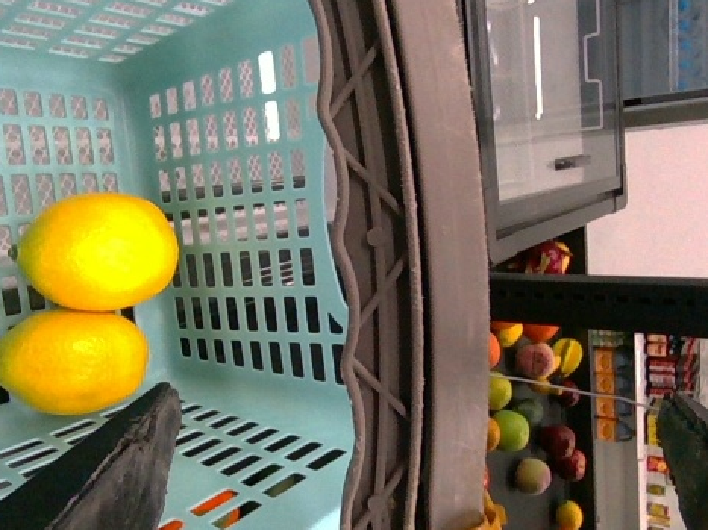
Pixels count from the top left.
What's the depth of the teal basket at (229, 5) in this frame?
Options: 32 cm | 15 cm
=> 32 cm
Check whether the spot at pixel (528, 296) lies at a greater depth than the spot at pixel (422, 50).
Options: No | Yes
=> Yes
What is the depth value of the spot at pixel (103, 91)?
Options: 38 cm | 101 cm | 62 cm
=> 38 cm
distance camera the spot at pixel (241, 8)
Options: 33 cm | 50 cm
=> 33 cm
Tell me if the spot at pixel (170, 167) is farther away than the spot at pixel (449, 70).
Options: Yes | No
=> Yes
